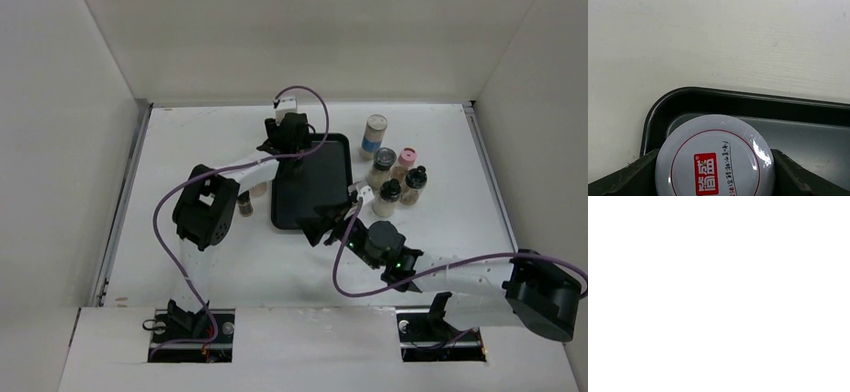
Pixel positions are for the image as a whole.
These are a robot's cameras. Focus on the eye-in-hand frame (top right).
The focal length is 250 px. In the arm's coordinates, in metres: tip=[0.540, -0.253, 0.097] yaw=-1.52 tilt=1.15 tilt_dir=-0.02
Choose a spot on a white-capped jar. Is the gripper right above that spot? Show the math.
White-capped jar: at (714, 173)
Spot straight below the gripper: (716, 155)
Error right in the image ≈ -0.005 m
Error up in the image ≈ -0.014 m
Image right, in the arm's axes = (cos(yaw), sin(yaw)) = (cos(-1.52), sin(-1.52)) = (0.051, -0.999)
Image up, in the arm's axes = (-sin(yaw), cos(yaw)) = (0.999, 0.051)
Move = error right * image right + error up * image up = -0.005 * (0.051, -0.999) + (-0.014) * (0.999, 0.051) = (-0.014, 0.004) m
Goal = tip + move = (0.540, -0.253) + (-0.014, 0.004) = (0.526, -0.249) m
Distance to move = sqrt((-0.014)^2 + 0.004^2) = 0.015 m
Lined up (within 0.02 m)? 0.015 < 0.02, so yes
